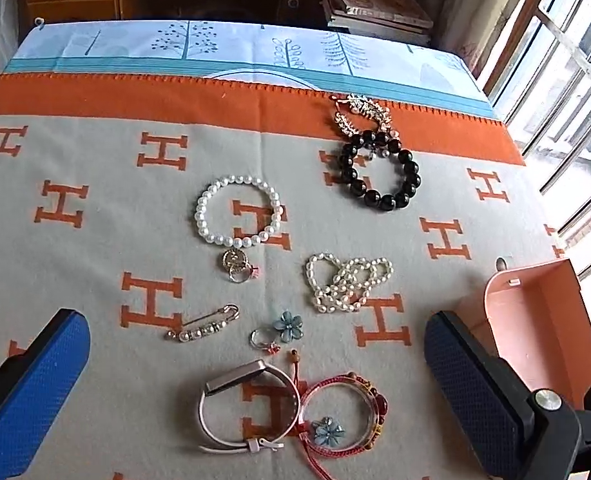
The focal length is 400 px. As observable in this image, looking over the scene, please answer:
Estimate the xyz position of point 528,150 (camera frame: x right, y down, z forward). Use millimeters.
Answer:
(591, -206, 852)

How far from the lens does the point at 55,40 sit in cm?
40.6

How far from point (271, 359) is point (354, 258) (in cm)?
10.9

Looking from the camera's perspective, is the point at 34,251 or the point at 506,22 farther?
the point at 506,22

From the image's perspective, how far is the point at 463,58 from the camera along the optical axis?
2.399 feet

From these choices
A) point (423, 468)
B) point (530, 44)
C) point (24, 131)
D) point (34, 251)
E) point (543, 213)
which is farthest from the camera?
point (530, 44)

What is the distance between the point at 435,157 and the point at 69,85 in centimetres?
41.7

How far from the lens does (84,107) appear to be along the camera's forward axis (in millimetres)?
353

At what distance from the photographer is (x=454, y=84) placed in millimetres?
507

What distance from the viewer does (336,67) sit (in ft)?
1.523

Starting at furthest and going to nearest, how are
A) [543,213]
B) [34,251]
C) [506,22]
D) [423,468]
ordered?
[506,22] → [543,213] → [34,251] → [423,468]

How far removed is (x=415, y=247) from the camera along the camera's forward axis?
1.125ft

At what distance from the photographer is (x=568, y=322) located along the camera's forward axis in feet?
1.012

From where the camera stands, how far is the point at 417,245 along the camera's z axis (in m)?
0.344

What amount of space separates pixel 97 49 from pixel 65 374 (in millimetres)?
457

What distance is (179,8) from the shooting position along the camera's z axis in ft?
3.861

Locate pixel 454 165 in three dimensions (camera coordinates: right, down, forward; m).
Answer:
(0.178, -0.079, 0.410)

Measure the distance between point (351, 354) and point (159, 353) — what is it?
0.137 metres

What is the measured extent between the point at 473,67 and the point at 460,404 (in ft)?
2.742

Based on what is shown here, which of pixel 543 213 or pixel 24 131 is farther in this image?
pixel 543 213

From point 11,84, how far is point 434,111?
0.519 metres

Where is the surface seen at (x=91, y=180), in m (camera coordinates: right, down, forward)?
(-0.178, -0.050, 0.313)

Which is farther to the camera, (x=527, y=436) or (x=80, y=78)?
(x=80, y=78)
